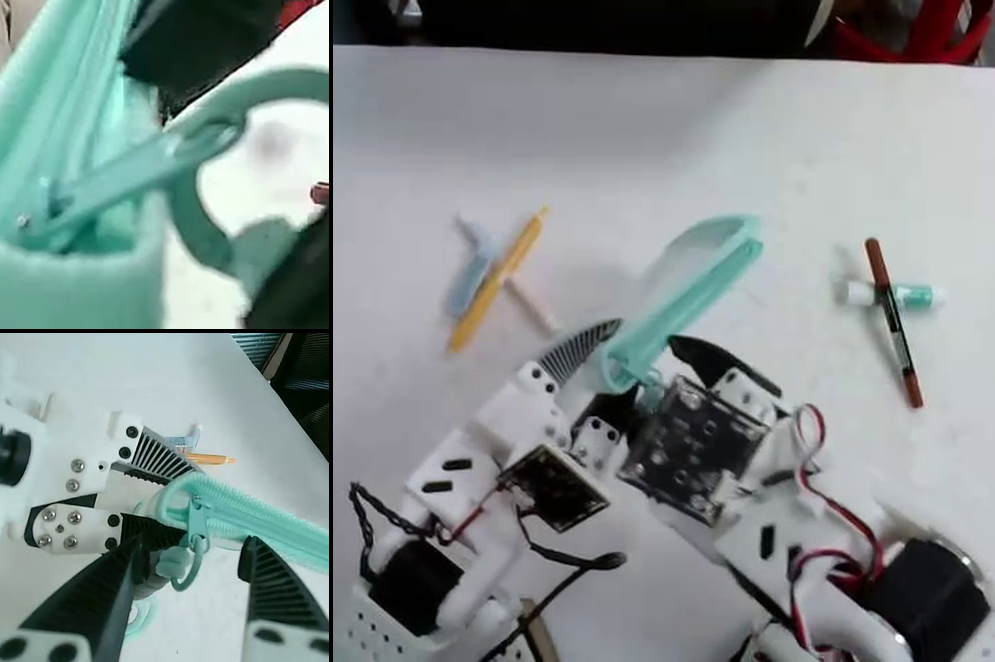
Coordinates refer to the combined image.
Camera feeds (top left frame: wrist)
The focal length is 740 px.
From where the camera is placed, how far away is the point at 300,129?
18.76 inches

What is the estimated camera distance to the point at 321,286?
0.065m

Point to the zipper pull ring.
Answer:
(309,82)

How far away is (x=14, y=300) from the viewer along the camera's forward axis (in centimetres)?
7.7

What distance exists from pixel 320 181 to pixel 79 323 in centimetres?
35.4

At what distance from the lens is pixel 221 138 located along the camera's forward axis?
90mm

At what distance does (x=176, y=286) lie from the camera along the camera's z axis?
0.383 metres

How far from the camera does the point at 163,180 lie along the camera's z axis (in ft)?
0.294

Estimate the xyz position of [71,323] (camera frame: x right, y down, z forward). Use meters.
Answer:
(-0.010, 0.017, 0.078)

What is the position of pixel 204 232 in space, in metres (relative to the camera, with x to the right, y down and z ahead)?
(0.005, 0.009, 0.093)

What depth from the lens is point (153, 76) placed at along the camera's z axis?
0.106m

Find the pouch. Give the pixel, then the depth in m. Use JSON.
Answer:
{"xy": [40, 280], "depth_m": 0.076}

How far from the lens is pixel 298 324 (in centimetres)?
6.6
